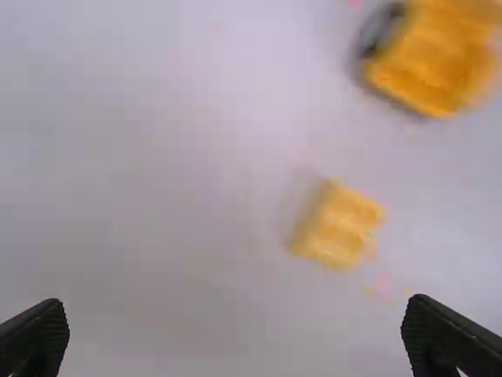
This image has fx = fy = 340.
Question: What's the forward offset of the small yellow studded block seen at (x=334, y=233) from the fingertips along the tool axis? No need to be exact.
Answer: 9 centimetres

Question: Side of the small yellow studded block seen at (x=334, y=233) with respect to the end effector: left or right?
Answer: right

